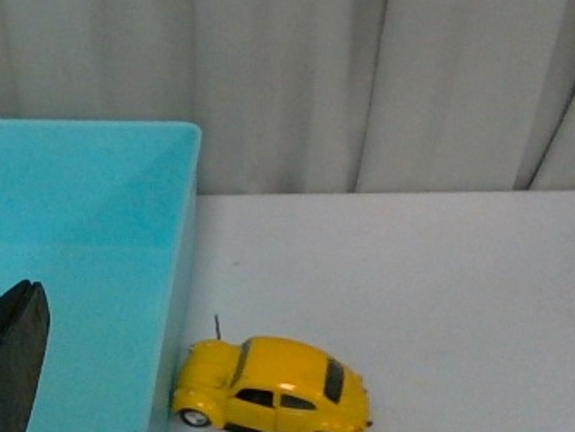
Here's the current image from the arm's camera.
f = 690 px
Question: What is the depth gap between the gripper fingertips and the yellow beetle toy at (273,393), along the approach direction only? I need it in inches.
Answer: 6.4

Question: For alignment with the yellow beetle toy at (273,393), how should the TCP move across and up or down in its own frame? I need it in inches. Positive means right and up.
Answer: [0.1, -8.6]

